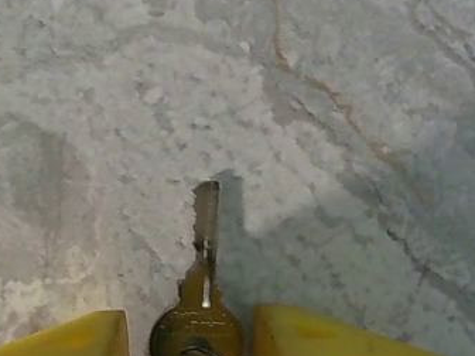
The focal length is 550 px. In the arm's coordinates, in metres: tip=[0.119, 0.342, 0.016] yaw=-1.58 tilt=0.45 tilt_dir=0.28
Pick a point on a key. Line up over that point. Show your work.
Key: at (200, 319)
Going straight down, the gripper lands at: (193, 335)
Error right in the picture ≈ 0.001 m
Error up in the picture ≈ 0.003 m
Picture right, in the arm's axes = (cos(yaw), sin(yaw)) = (cos(-1.58), sin(-1.58)) = (-0.009, -1.000)
Picture up, in the arm's axes = (-sin(yaw), cos(yaw)) = (1.000, -0.009)
Move = error right × picture right + error up × picture up = 0.001 × (-0.009, -1.000) + 0.003 × (1.000, -0.009) = (0.003, -0.001) m
Goal = tip + move = (0.119, 0.342) + (0.003, -0.001) = (0.122, 0.341) m
Distance to move = √(0.003² + (-0.001)²) = 0.003 m
Lined up before moving (within 0.02 m)? 0.003 < 0.02, so yes
